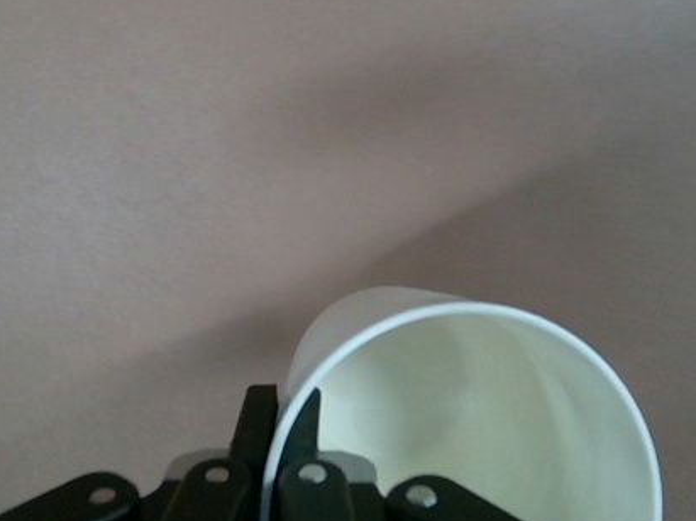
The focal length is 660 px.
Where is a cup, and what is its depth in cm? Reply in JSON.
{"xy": [480, 394], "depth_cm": 19.9}
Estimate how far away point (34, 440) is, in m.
0.257
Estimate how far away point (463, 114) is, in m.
0.253
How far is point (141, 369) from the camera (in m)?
0.256
